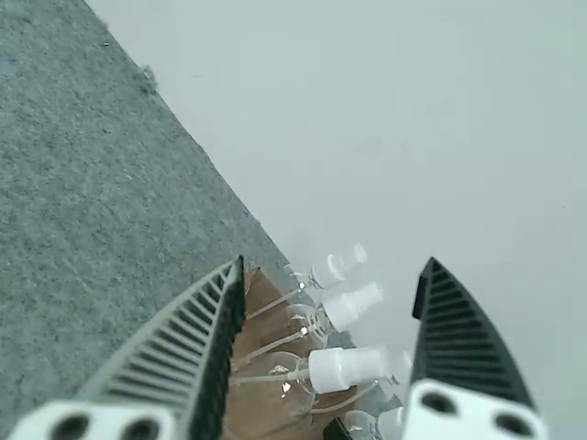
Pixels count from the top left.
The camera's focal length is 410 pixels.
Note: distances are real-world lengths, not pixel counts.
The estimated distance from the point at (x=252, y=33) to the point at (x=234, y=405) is 359 mm.
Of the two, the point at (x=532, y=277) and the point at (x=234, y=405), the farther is the point at (x=532, y=277).
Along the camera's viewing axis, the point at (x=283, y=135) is 470 mm out.
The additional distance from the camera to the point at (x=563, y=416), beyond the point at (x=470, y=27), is 151 mm.
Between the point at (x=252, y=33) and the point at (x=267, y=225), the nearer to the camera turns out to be the point at (x=252, y=33).
